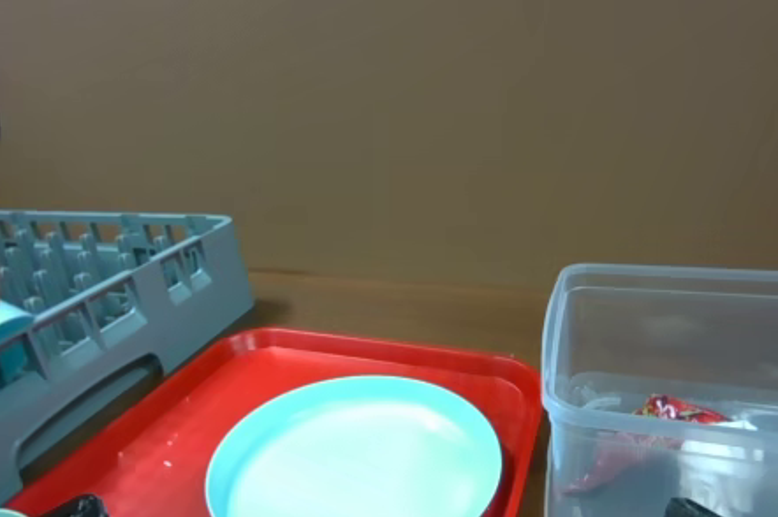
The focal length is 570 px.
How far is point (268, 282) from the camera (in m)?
0.70
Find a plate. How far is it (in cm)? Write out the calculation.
Pixel: (356, 468)
Edge pixels: (206, 480), (499, 480)
Apparent span = 499 − 206 = 293 px
Real span ≈ 18.0 cm
Depth = focal length × real span / apparent span = 570 × 18.0 / 293 = 35.0 cm
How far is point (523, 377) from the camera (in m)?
0.45
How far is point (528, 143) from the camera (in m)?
0.56
